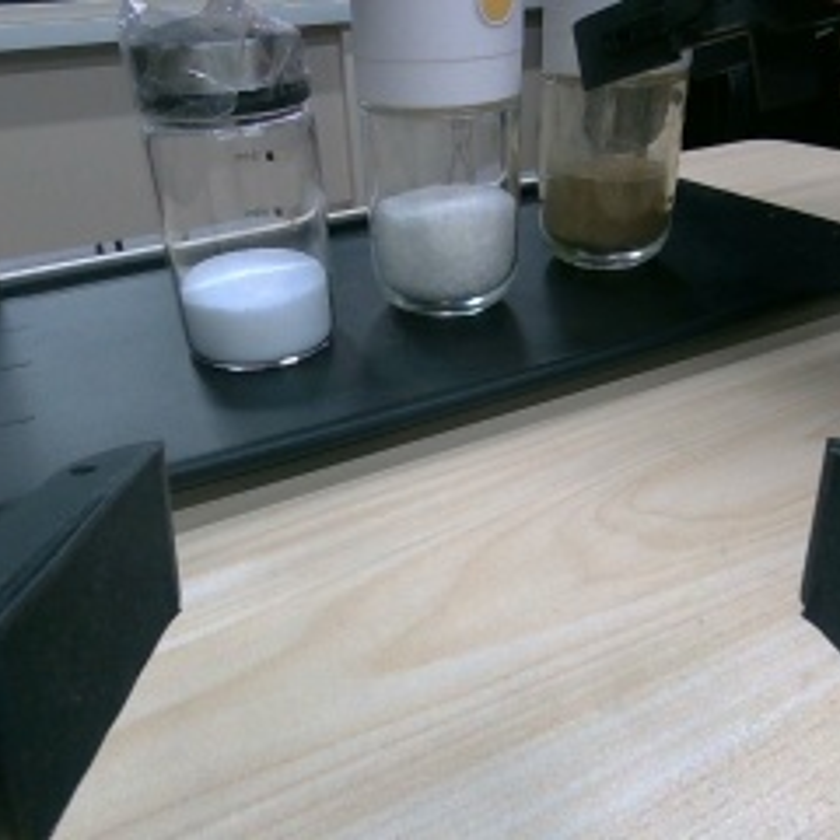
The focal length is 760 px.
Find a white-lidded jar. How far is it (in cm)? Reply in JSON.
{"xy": [439, 47], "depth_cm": 24.3}
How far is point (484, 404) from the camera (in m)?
0.249
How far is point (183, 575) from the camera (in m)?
0.197
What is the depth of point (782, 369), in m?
0.278
